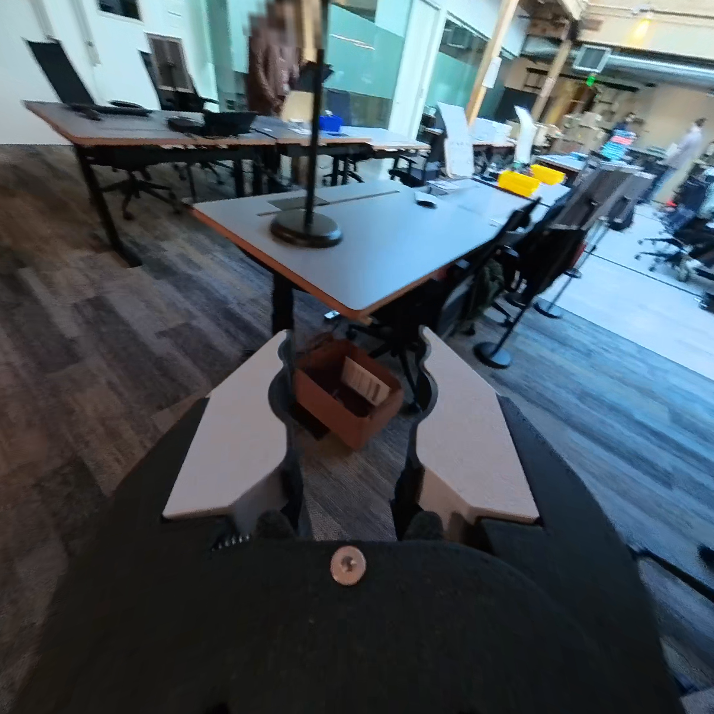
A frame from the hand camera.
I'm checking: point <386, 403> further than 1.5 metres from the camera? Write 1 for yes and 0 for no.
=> 0
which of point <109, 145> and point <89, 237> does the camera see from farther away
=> point <89, 237>
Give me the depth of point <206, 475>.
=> 0.07 metres
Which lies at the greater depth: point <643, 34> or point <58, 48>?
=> point <643, 34>
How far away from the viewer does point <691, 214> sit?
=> 3.67 metres
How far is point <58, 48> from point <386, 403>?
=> 3.39 metres
